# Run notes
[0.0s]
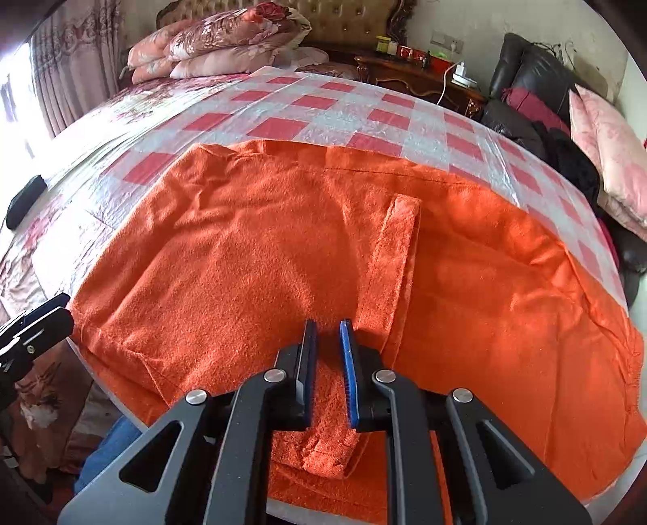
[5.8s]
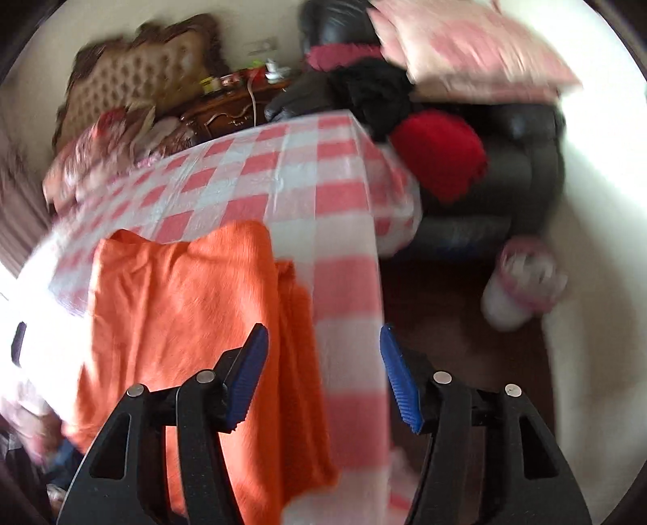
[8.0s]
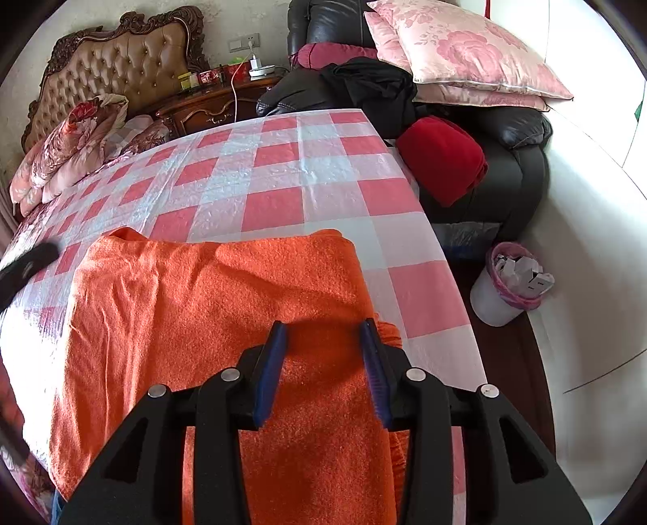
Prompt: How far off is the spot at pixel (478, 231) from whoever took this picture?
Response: 68.4 centimeters

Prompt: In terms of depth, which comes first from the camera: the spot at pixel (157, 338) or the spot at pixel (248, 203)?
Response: The spot at pixel (157, 338)

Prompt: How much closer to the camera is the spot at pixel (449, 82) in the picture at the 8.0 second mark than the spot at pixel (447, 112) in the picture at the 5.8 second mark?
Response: 9.7 centimeters

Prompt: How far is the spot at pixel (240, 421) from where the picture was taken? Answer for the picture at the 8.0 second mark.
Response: 6.1 centimeters

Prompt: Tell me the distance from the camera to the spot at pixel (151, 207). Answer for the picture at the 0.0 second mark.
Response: 16.2 centimeters

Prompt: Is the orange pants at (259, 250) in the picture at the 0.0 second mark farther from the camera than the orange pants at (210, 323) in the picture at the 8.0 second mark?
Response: Yes

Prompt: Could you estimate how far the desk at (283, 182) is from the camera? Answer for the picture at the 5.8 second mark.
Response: 30.3 centimeters

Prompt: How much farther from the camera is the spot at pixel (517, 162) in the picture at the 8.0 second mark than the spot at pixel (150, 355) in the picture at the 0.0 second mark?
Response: 41.6 centimeters

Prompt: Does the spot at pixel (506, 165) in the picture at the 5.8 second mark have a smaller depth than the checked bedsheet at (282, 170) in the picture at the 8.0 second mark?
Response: No

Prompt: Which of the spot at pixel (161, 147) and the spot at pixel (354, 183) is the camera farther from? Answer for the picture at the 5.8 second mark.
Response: The spot at pixel (161, 147)

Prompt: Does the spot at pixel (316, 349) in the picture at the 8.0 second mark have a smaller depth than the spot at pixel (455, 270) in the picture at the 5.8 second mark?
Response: Yes

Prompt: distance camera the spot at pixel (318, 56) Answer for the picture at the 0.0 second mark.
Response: 101.0 centimeters

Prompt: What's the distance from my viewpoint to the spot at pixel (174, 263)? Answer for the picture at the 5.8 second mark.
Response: 20.1 centimeters

